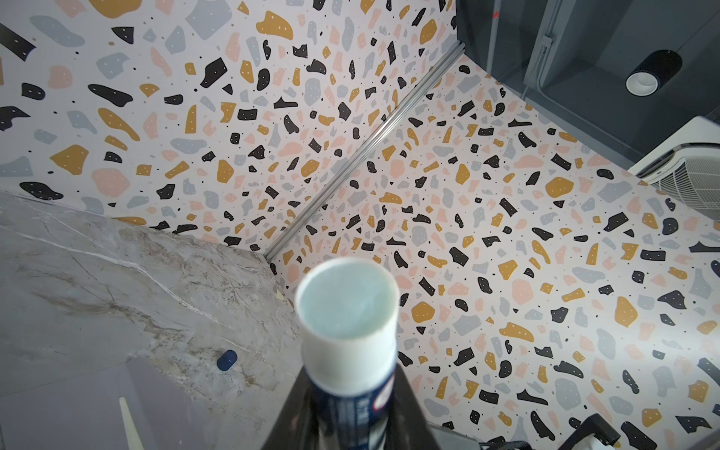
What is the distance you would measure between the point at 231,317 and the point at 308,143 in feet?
1.53

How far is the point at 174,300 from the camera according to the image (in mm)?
482

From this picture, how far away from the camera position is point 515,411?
0.62 metres

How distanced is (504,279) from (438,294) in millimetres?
179

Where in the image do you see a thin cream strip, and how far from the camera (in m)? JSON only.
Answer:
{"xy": [130, 423], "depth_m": 0.311}

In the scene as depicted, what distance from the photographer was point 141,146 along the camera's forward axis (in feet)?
1.57

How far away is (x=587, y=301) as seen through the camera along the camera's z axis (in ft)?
2.03

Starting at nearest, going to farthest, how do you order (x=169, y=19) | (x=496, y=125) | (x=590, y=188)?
(x=169, y=19)
(x=590, y=188)
(x=496, y=125)

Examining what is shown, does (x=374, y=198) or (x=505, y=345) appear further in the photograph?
(x=374, y=198)

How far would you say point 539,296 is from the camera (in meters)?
0.66

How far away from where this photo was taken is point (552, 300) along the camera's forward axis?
64.6 cm

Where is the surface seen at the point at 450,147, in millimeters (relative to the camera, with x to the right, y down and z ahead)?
(305, -266, 802)

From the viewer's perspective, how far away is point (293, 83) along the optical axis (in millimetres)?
582

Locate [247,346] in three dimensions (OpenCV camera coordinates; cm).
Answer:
(-23.1, 21.9, 54.3)

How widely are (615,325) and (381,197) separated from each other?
2.182ft

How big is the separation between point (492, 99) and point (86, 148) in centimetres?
98.9

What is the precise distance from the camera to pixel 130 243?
49.4 cm

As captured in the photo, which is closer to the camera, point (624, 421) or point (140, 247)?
point (140, 247)
